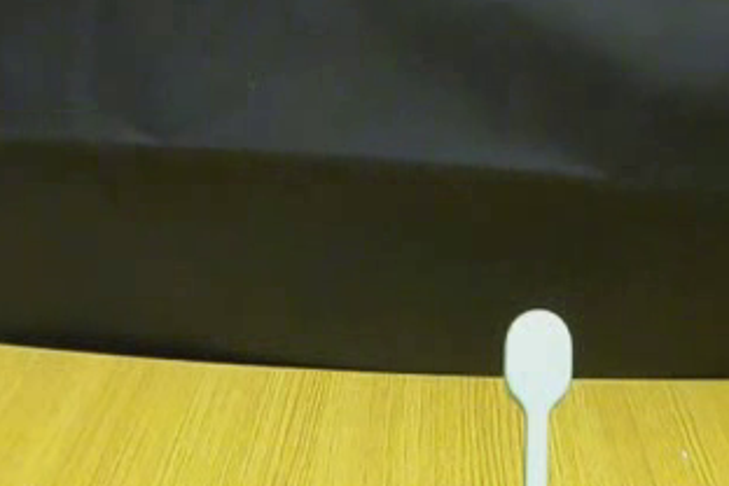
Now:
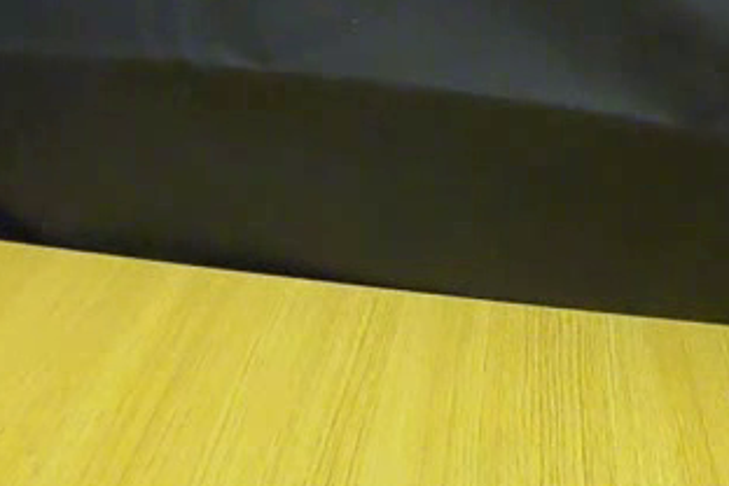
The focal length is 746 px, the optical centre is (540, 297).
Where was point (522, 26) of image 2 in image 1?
[428, 80]
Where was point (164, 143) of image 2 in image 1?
[69, 223]
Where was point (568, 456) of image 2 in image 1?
out of view
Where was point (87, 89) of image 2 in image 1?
out of view
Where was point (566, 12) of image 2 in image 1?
[474, 62]
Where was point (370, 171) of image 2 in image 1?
[281, 243]
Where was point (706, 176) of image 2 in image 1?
[636, 225]
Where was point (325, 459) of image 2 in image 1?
out of view
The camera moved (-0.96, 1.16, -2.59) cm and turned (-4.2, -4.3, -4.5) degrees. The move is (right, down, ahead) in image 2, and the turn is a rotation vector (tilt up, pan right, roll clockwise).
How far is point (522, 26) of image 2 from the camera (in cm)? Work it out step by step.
Match in image 1: (428, 80)
Lens distortion: too large to triangulate
Estimated depth ≈ 40.8 cm
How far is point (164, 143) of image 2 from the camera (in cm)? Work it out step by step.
Match in image 1: (69, 223)
Lens distortion: too large to triangulate
Estimated depth ≈ 44.0 cm
